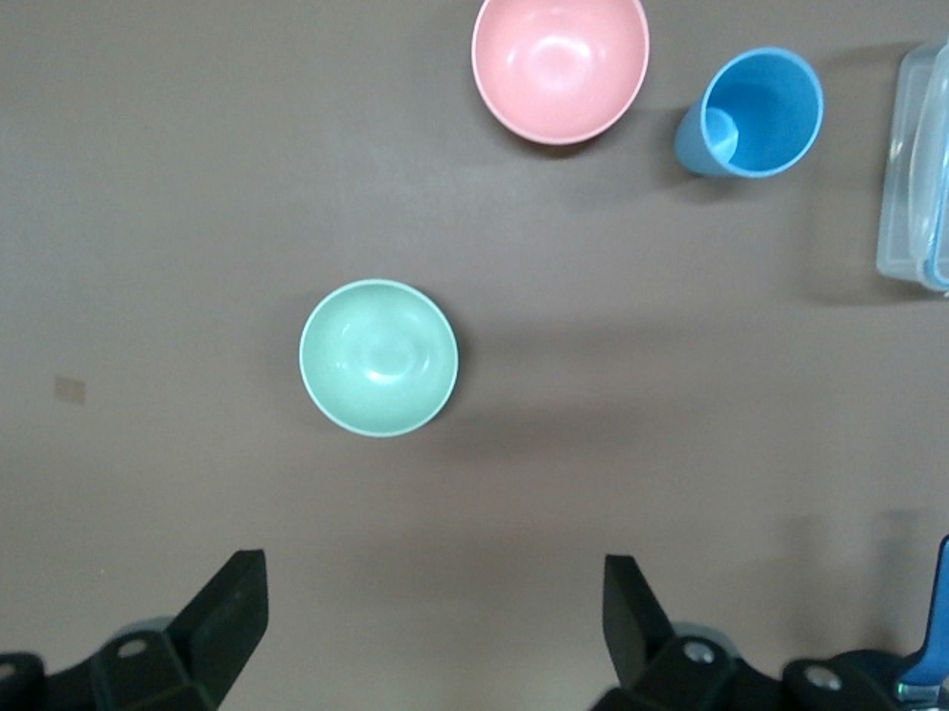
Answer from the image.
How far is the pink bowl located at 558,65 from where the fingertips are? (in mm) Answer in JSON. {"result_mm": 441}
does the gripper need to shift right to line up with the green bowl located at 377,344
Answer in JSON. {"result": false}
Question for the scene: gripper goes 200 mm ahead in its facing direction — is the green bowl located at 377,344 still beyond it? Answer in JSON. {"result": true}
